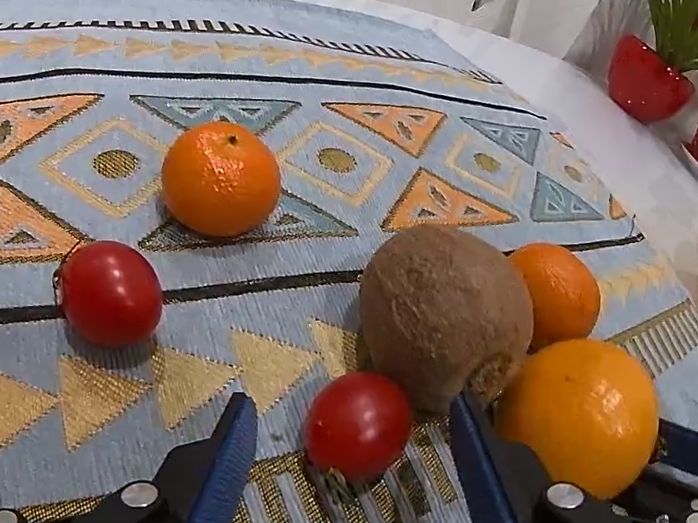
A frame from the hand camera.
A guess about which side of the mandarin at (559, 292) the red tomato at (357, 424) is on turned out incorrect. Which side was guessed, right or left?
Right.
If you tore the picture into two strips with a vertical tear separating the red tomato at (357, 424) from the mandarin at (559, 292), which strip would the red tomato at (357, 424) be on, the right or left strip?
Left.
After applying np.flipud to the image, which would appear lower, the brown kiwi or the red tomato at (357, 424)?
The brown kiwi.
